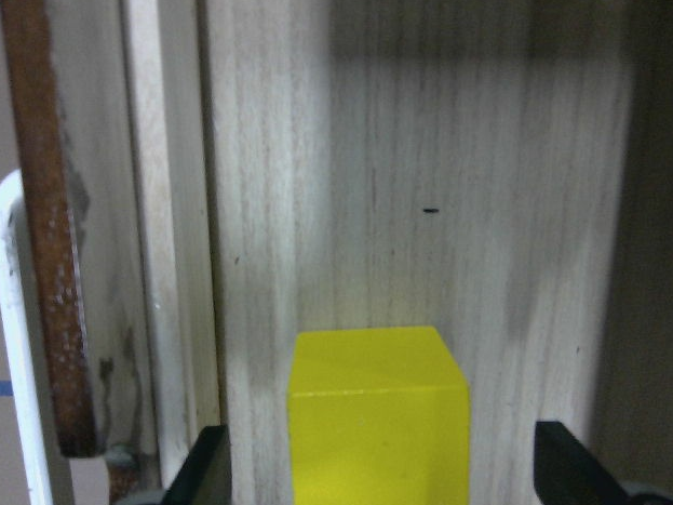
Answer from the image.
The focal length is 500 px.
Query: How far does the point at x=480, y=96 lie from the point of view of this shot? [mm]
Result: 165 mm
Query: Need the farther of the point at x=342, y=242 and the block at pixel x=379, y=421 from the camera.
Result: the point at x=342, y=242
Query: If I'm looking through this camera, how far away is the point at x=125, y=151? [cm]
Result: 12.2 cm
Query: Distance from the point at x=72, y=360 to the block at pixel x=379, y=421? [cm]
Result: 7.6 cm
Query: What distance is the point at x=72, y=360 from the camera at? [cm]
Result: 10.5 cm
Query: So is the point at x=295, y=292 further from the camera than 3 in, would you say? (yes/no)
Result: yes
